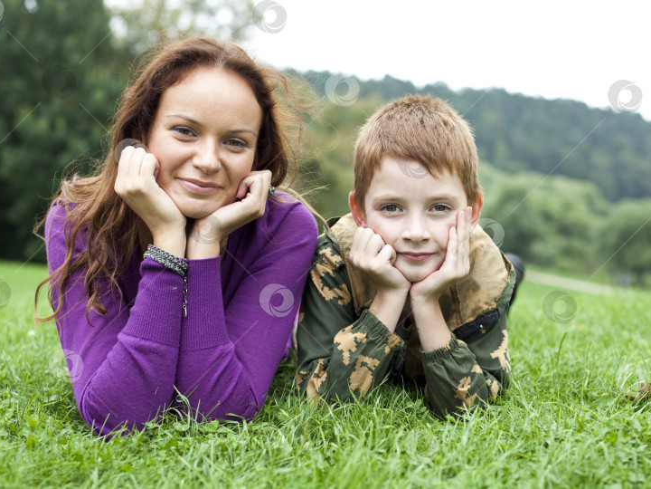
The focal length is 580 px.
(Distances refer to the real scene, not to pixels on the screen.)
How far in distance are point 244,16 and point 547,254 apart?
47959 millimetres

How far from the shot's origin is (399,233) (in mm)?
2780

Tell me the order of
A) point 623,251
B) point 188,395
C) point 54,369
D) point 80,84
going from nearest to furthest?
point 188,395
point 54,369
point 80,84
point 623,251

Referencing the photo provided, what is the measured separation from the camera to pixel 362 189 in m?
3.00

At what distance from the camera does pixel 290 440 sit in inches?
93.1

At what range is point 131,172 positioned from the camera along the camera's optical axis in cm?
263

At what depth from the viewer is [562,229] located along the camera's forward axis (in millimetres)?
71552

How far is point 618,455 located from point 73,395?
252cm

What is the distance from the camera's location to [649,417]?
2377mm

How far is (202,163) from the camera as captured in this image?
2.64 m

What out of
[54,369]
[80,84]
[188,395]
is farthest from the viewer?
[80,84]

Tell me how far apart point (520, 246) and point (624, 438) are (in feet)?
221

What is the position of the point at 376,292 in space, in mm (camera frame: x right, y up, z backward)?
(266, -247, -3024)

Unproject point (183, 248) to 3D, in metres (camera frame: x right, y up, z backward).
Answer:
(-0.66, -0.02, -2.67)

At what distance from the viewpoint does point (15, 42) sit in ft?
84.0

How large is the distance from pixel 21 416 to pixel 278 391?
1216 mm

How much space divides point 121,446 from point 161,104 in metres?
1.55

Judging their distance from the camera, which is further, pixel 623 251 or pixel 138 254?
pixel 623 251

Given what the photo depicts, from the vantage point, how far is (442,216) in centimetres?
280

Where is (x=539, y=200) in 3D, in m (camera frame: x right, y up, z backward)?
(25.61, 5.26, -69.38)

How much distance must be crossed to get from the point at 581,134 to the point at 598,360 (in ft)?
200

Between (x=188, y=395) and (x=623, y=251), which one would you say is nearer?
(x=188, y=395)

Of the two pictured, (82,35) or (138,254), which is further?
(82,35)
